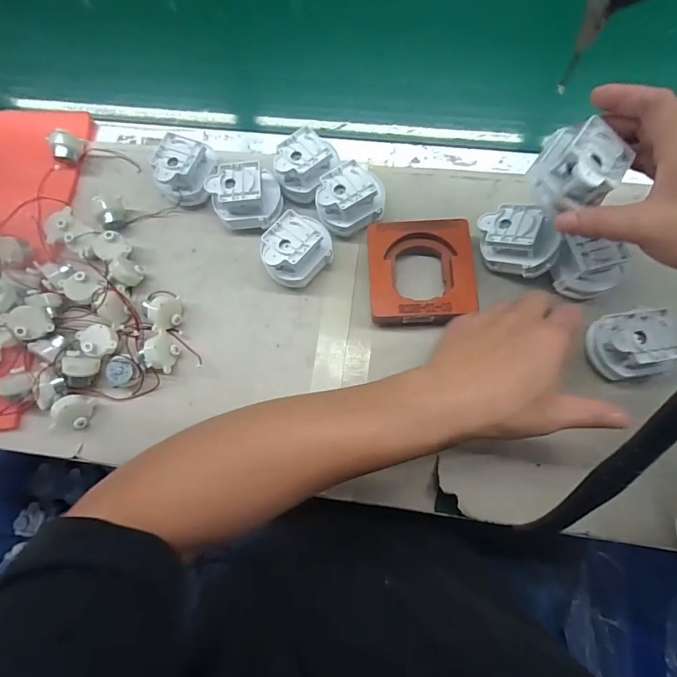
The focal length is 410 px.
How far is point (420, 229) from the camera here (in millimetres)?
407

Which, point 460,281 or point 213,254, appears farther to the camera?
point 213,254

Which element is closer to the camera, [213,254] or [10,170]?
[213,254]

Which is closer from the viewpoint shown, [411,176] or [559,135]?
[559,135]

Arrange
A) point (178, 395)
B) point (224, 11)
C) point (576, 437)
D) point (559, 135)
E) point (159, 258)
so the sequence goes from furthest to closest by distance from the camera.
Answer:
point (224, 11) > point (159, 258) > point (178, 395) > point (576, 437) > point (559, 135)

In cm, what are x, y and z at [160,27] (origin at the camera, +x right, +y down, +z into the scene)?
(-33.6, -58.5, 77.1)

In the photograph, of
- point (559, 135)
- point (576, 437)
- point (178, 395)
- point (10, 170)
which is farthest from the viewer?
point (10, 170)

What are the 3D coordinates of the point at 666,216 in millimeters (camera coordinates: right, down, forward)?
(210, -78, 262)

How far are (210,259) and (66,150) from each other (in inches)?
8.20

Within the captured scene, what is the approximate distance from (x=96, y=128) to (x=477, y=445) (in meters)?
0.568

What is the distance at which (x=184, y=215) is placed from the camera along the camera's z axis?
0.453 meters

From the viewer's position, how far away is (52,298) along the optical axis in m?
0.417

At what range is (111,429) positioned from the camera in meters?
0.400

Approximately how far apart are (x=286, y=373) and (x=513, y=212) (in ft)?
0.872

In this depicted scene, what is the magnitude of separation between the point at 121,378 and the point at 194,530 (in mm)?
204

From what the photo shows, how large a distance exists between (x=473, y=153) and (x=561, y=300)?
19.3 cm

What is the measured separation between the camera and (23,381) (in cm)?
37.4

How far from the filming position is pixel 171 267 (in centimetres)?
44.2

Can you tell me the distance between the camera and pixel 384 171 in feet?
1.519

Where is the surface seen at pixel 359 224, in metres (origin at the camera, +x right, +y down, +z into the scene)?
(0.022, -0.117, 0.420)

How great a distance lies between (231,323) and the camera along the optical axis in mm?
414

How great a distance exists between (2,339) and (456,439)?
43.1 centimetres

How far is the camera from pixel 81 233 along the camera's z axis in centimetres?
43.0
